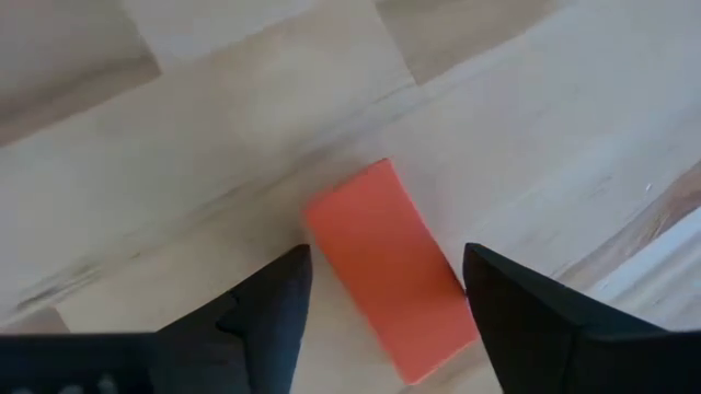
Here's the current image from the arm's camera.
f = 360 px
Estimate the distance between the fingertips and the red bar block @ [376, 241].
1.3 cm
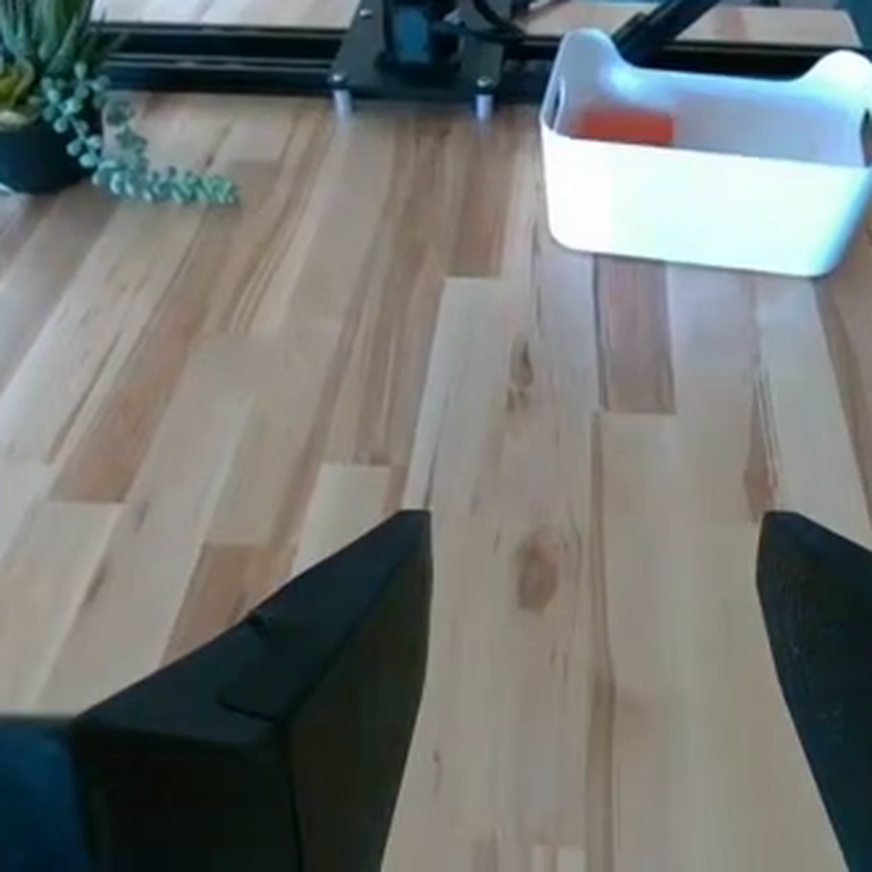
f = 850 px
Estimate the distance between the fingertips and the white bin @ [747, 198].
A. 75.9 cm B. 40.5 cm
B
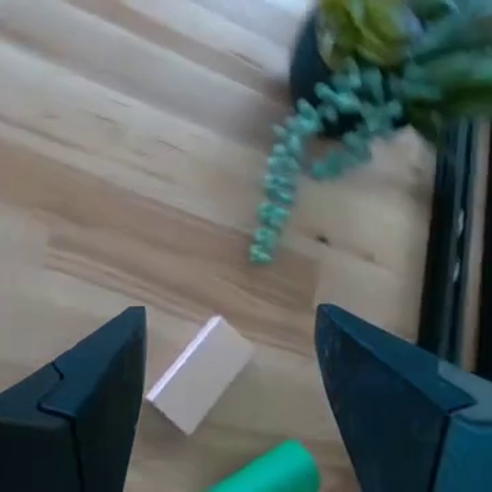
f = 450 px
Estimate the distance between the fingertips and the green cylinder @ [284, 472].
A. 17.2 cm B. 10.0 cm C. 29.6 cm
A
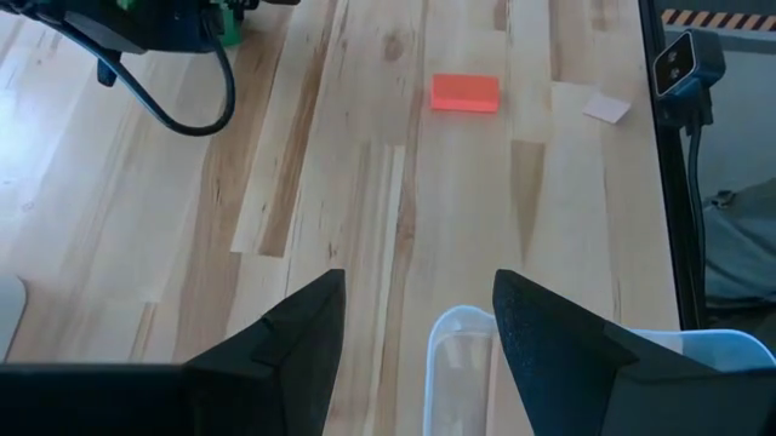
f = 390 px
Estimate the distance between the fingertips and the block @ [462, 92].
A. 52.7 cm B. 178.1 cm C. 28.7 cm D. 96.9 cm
C
